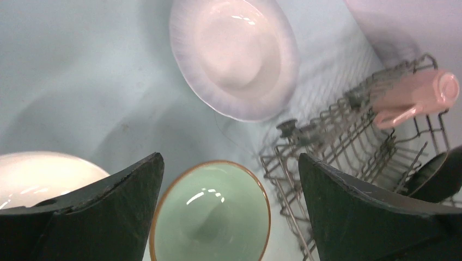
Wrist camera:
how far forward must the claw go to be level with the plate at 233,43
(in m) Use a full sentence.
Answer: The axial distance from the jaws to the plate at 233,43 is 0.208 m.
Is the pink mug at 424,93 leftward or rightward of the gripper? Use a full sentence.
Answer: To center on the pink mug at 424,93, the arm must translate right.
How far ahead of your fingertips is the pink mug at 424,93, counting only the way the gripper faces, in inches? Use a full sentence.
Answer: The forward distance from the fingertips along the gripper's pointing direction to the pink mug at 424,93 is 8.0 in.
